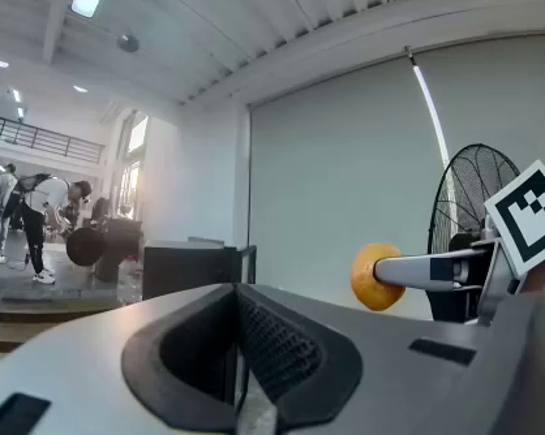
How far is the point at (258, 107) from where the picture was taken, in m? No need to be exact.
Approximately 2.28 m.
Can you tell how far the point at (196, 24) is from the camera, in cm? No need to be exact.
127 cm or so.
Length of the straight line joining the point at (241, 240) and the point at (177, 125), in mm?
I'd say 2216 mm.
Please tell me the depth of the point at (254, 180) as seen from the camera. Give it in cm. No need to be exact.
Estimated at 223 cm.
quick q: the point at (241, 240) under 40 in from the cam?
Nope
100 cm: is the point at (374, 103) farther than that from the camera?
Yep
